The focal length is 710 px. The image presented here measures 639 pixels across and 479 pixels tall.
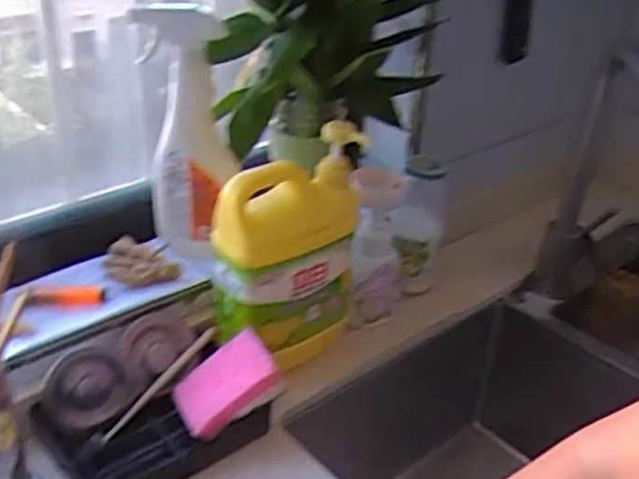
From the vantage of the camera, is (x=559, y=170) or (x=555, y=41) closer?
(x=555, y=41)

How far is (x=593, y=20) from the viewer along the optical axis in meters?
1.023

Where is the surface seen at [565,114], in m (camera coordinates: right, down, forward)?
(0.353, -0.180, 1.067)

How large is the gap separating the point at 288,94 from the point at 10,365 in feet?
1.206

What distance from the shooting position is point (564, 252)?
0.918 meters

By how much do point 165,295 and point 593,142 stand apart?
0.529 m

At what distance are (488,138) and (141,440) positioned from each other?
60.5 centimetres

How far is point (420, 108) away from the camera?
0.855 meters

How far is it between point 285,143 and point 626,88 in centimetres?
40.8

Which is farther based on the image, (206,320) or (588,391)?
(588,391)

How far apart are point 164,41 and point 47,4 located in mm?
142

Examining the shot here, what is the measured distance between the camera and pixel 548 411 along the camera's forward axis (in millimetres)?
840

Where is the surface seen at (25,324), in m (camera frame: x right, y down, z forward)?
(-0.268, 0.077, 0.627)

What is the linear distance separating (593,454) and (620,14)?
859mm

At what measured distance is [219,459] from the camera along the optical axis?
634 mm

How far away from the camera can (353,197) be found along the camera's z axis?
0.694 metres

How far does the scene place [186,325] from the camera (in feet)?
2.303

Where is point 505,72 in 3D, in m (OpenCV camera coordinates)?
(0.234, -0.212, 0.932)

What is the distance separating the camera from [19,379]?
23.93 inches

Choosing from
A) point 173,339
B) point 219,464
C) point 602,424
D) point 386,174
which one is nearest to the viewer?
point 602,424

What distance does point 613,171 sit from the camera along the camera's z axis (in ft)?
2.967

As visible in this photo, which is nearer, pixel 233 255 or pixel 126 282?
pixel 233 255

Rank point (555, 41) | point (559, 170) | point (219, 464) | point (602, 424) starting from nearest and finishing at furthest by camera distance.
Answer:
point (602, 424) → point (219, 464) → point (555, 41) → point (559, 170)
